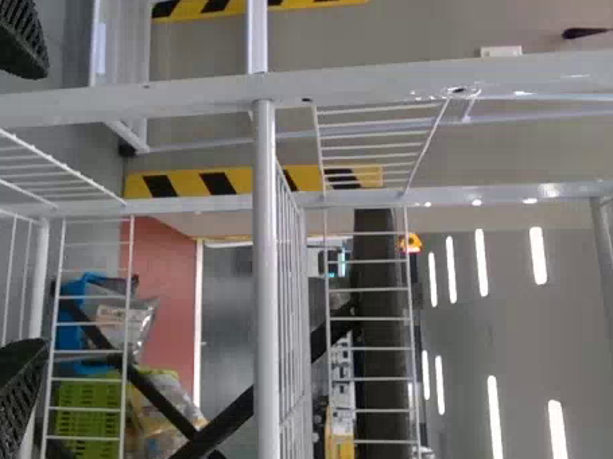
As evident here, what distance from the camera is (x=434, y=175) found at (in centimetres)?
163.6

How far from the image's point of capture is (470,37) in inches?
66.60

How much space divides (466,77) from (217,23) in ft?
5.477

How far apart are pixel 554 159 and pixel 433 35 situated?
535 millimetres

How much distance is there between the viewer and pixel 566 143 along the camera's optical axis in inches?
62.74

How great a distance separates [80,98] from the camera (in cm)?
30.6

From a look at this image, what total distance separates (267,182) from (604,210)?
0.395 metres

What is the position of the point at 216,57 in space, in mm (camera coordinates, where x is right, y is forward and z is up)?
(-309, 1766, 591)

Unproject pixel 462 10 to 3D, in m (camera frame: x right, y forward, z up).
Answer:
(0.498, 1.709, 0.705)

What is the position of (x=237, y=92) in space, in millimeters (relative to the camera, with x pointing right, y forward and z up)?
(-41, 309, 82)

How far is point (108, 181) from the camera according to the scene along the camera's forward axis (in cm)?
170.4

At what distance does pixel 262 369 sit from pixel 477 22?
5.532ft

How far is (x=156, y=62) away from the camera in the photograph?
178.6cm

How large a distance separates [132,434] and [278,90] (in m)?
1.000

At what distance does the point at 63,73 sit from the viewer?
4.708ft

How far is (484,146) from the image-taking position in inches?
63.46

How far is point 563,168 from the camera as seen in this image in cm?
159.4

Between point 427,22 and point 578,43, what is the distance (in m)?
0.452
